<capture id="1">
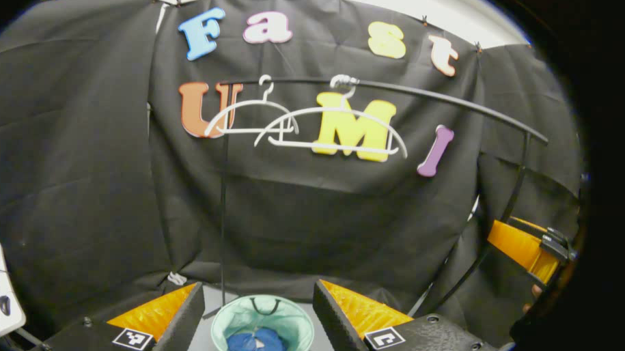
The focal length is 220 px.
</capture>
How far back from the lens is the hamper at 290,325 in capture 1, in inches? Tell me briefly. Roughly 24.8 inches.
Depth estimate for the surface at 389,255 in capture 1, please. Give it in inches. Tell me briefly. I'd estimate 40.6 inches.
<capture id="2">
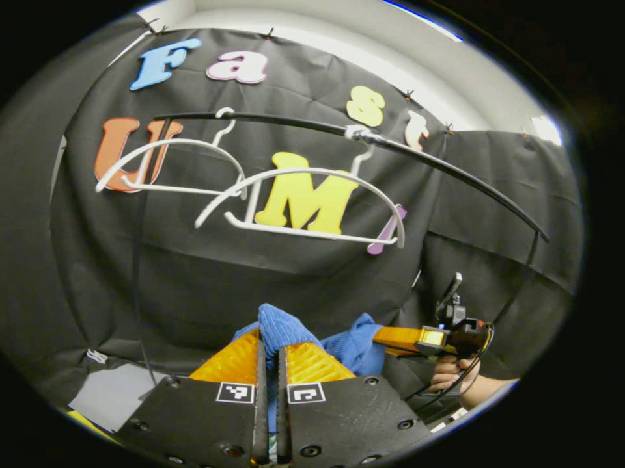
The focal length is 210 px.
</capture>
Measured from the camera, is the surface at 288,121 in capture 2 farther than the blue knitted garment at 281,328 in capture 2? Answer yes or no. Yes
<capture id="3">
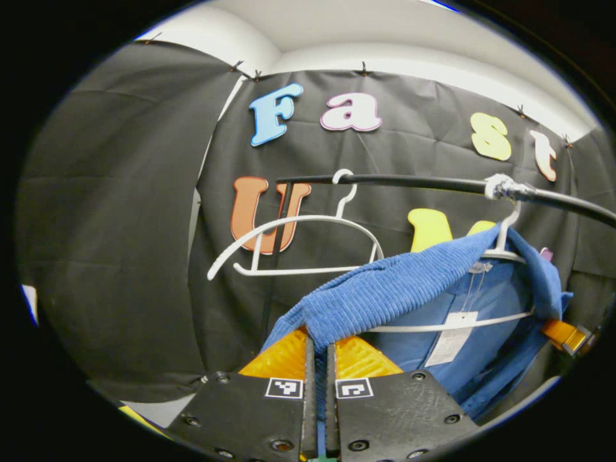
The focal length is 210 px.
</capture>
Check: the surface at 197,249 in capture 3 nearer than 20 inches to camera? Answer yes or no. No
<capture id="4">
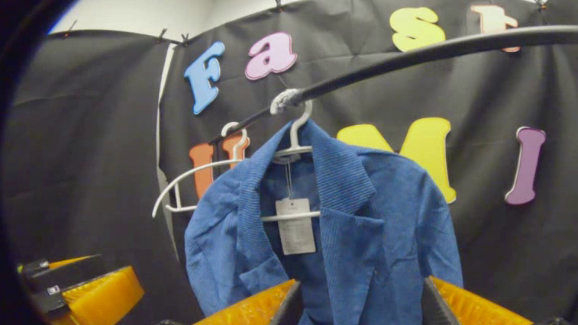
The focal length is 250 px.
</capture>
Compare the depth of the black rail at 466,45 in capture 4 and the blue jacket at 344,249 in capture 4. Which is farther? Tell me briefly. Looks like the blue jacket.
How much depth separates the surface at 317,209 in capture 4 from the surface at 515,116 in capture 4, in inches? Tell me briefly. Looks like 8.0 inches.
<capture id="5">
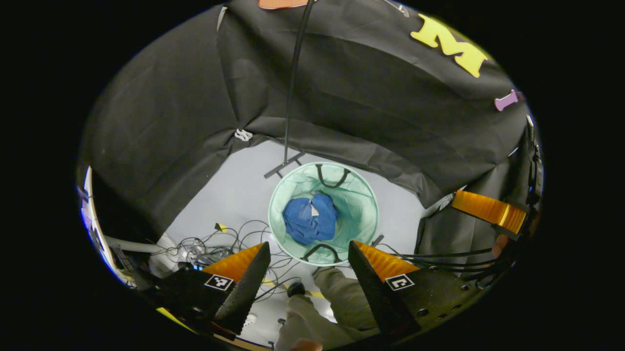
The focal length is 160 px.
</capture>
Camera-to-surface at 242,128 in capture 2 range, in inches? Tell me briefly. Maybe 21.9 inches.
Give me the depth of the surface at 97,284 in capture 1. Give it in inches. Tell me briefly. 19.3 inches or so.
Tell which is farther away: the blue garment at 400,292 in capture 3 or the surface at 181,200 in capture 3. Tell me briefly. My answer is the surface at 181,200 in capture 3.
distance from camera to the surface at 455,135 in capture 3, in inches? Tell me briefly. I'd estimate 19.5 inches.
